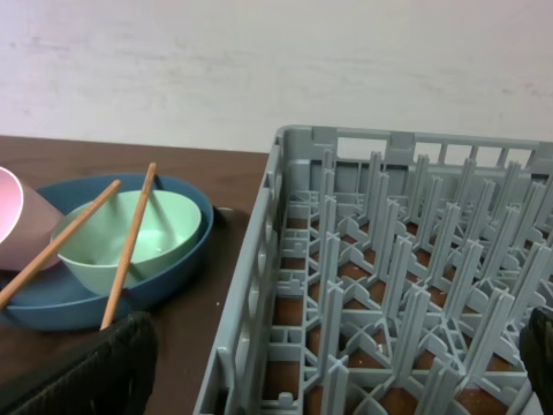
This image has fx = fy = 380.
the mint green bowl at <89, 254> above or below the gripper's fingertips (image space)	above
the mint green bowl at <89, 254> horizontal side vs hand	left
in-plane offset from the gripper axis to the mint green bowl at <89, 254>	left by 22 centimeters; down by 11 centimeters
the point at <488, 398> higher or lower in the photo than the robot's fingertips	lower
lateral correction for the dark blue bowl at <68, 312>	left
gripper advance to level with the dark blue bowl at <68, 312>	13 centimeters
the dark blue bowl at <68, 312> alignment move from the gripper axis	left by 18 centimeters; down by 10 centimeters
